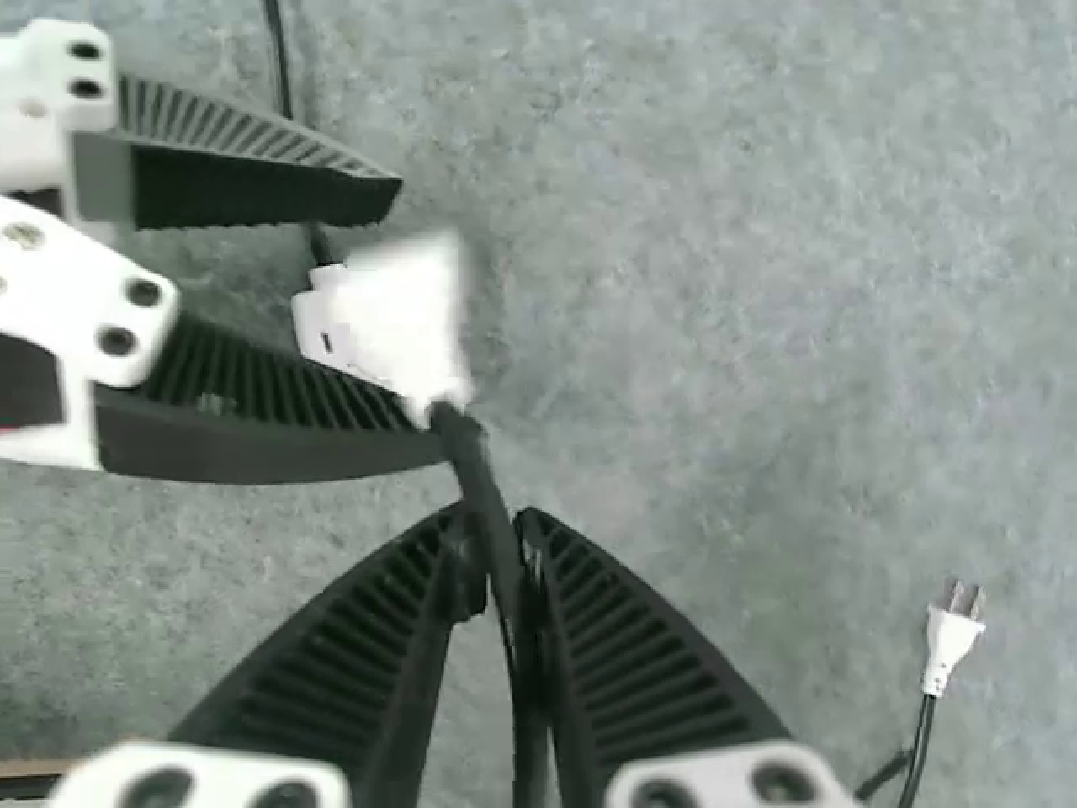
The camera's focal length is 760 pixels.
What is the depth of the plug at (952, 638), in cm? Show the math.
True span: about 2.2 cm
Edge pixels: (927, 637), (974, 640)
Span in the image = sqrt((974 - 927)^2 + (640 - 637)^2) = 47 px
Depth = focal length * true span / span in the image = 760 * 2.2 / 47 = 35.6 cm
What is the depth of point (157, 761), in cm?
7.3
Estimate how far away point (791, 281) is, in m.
0.32
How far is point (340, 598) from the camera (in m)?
0.10
